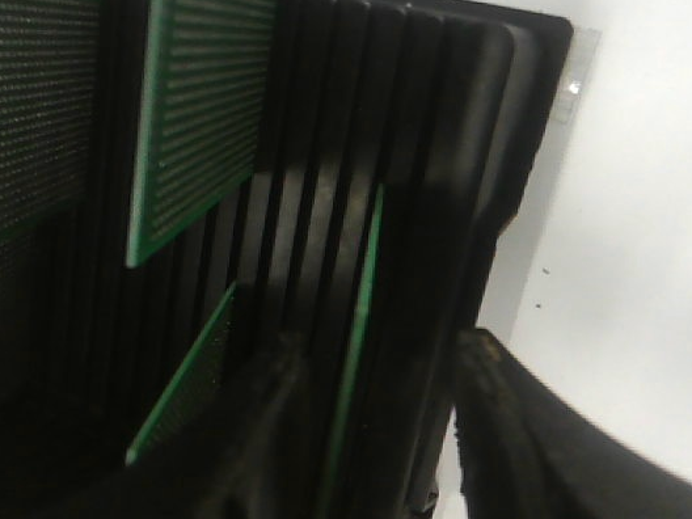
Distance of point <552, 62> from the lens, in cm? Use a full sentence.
Relative to the camera, point <552, 62> sits at a depth of 16.6 cm.

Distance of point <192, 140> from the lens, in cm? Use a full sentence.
Relative to the camera, point <192, 140> sits at a depth of 12.0 cm.

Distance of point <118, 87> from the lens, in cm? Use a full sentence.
Relative to the camera, point <118, 87> sits at a depth of 18.6 cm.

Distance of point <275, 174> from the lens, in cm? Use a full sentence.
Relative to the camera, point <275, 174> sits at a depth of 17.1 cm.

